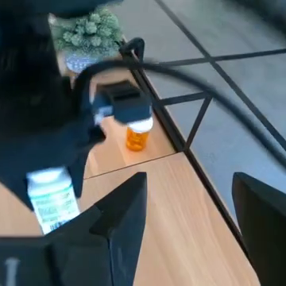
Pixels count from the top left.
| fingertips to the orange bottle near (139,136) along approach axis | 12.9 in. |
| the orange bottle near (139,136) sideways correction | Left 2.1 in. |
